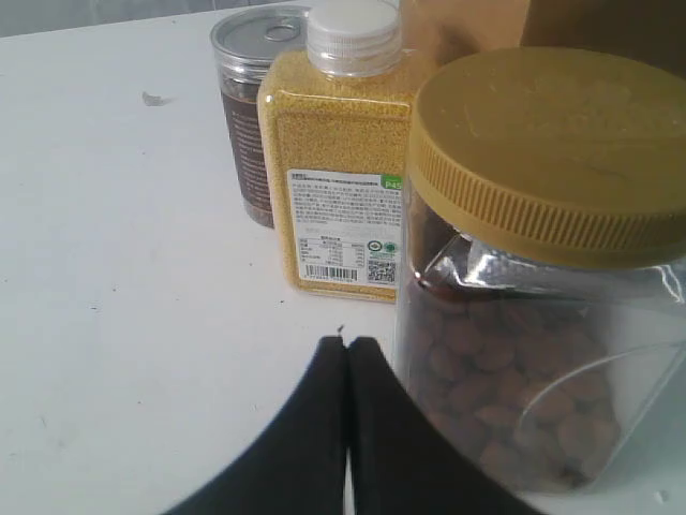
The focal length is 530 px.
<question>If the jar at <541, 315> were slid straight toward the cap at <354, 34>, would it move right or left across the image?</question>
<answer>left</answer>
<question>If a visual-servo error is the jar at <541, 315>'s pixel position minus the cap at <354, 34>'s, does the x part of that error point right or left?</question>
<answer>right</answer>
